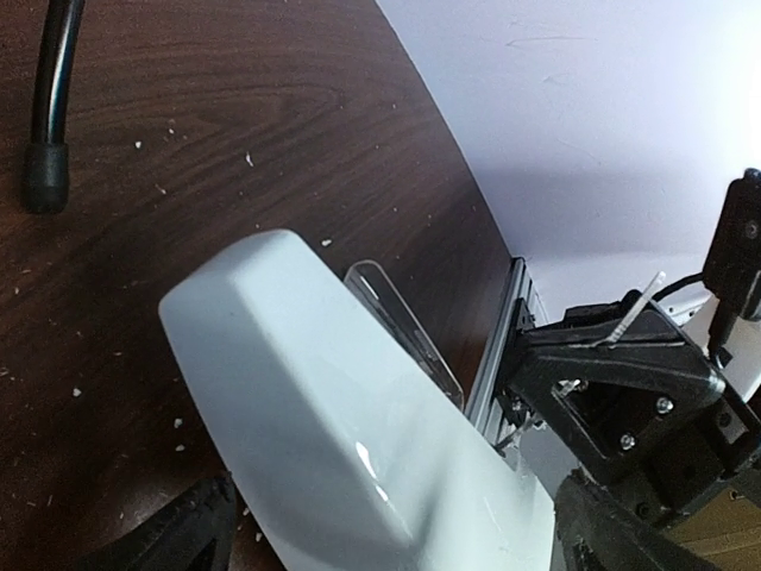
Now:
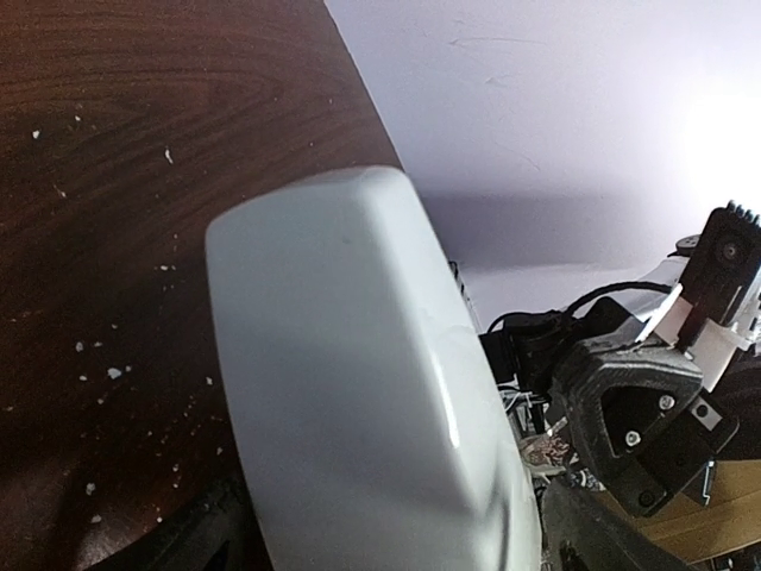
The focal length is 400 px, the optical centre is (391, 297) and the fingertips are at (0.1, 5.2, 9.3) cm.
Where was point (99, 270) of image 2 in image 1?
[195, 252]
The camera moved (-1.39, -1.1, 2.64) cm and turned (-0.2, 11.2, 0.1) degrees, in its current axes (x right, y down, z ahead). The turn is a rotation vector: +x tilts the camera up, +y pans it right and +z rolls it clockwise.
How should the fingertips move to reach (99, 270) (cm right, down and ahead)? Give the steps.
Same point in image 1: (195, 252)
Lens distortion: noticeable, but triangulation still works here
With the camera's turn undone = (195, 252) rotated by (0.2, -11.2, -0.1) degrees = (86, 245)
Disparity in y = 245 - 270 = -25 px
Pixels from centre = 245 - 297 = -52 px
Depth = (focal length * move down - pixels from centre * move ahead) / disparity = (400 * (-1.1) - (-52) * 2.64) / (-25) = (-440 - (-137.28)) / (-25) = -302.72 / (-25) = 12.1 cm
Right of the camera: about -10.8 cm
Down from the camera: about -1.0 cm
From the fingertips = (right, down, depth) - fingertips = (-10.8, -1.0, 12.1) - (0.1, 5.2, 9.3) = (-10.9, -6.2, 2.8) cm
Between the fingers? no
